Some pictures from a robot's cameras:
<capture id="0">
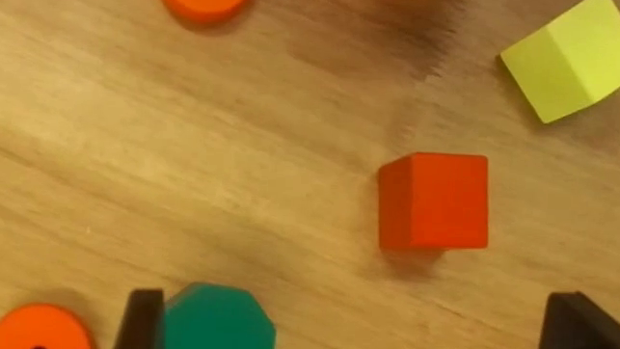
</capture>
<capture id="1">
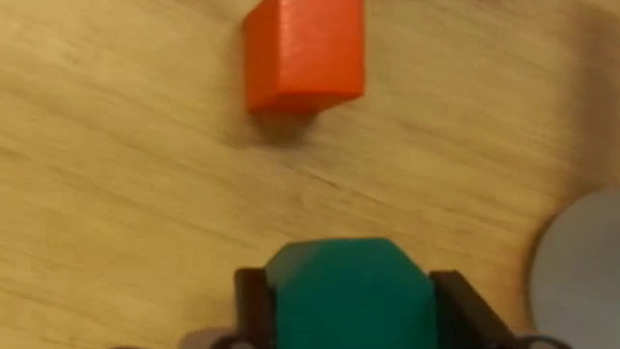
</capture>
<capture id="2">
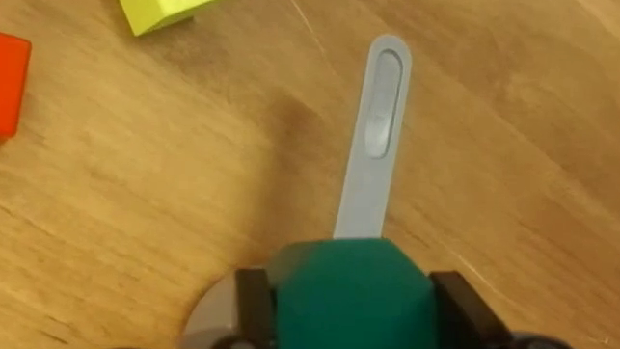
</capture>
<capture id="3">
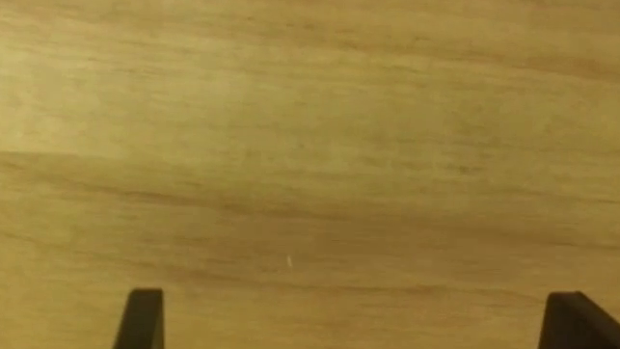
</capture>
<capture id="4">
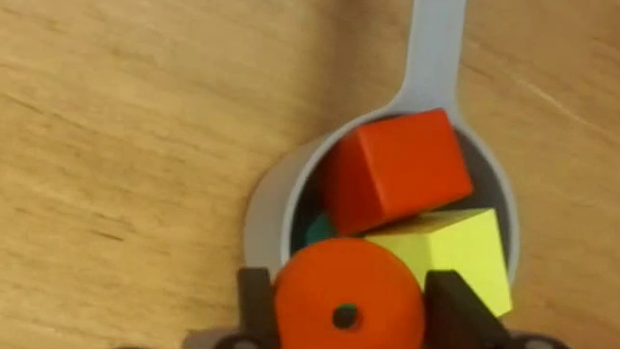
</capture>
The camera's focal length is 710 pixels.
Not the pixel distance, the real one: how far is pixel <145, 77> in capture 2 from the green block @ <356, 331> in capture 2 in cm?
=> Just about 16.3 cm.
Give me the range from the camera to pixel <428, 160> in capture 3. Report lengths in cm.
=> I'd estimate 20.4 cm.
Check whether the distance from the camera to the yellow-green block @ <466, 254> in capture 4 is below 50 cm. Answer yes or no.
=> Yes.
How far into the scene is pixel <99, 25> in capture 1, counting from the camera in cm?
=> Looks like 22.3 cm.
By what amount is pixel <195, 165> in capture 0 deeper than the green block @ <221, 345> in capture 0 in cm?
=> 4.6 cm behind.
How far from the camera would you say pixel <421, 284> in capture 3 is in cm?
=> That's 19.6 cm.
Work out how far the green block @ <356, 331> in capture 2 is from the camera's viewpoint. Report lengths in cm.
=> Depth: 15.7 cm.
